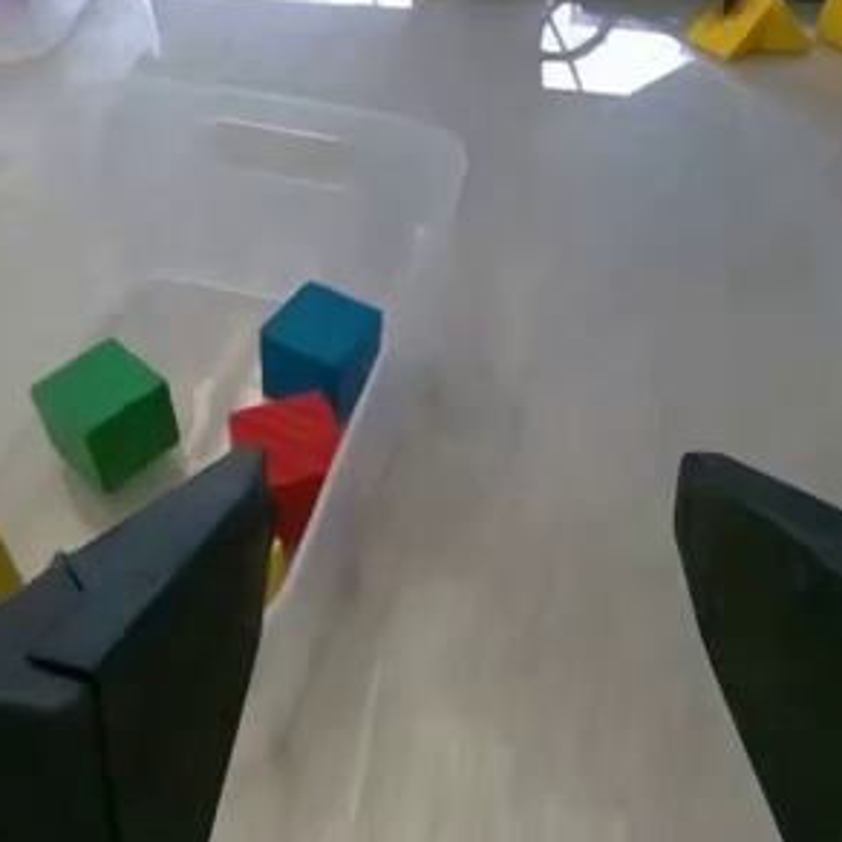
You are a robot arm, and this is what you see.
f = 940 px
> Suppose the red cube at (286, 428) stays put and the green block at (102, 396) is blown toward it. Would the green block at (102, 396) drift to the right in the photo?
yes
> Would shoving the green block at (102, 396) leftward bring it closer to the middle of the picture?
no
